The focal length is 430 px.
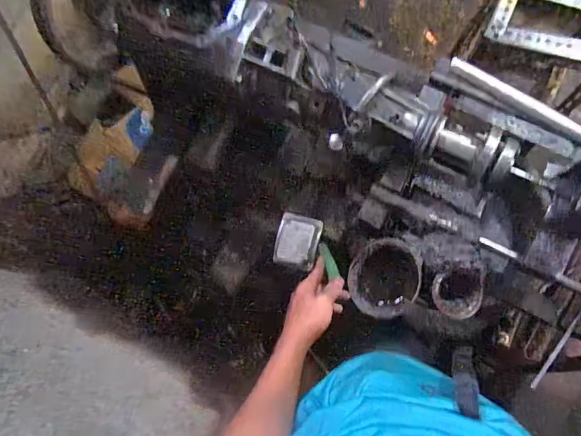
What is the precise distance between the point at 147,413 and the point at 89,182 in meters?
0.76

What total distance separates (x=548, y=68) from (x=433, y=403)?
3.970 ft

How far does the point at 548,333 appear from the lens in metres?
0.63

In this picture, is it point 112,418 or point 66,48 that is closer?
point 66,48

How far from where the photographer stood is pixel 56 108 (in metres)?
1.64

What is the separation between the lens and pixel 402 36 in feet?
4.72

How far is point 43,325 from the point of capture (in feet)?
3.69

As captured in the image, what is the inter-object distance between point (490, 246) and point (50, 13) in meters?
0.80

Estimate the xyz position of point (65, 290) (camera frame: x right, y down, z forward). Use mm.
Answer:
(-613, 209, 1250)

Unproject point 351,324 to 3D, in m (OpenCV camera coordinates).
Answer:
(0.105, 0.178, 0.686)

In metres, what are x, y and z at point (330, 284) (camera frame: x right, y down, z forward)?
(0.065, 0.102, 0.637)

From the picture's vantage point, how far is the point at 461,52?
134.4cm

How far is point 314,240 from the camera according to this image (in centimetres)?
72.8

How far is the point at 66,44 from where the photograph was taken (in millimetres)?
817

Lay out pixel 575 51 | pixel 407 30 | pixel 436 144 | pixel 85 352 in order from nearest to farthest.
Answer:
pixel 436 144, pixel 575 51, pixel 85 352, pixel 407 30

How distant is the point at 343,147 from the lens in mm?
660

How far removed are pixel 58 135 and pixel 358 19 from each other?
3.768 feet

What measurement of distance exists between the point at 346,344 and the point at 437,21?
1180 millimetres

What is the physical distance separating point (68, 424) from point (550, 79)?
1500 mm

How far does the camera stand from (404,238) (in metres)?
0.66

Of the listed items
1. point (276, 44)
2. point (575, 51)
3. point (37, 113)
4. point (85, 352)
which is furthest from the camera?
point (37, 113)

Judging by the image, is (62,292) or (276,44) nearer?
(276,44)
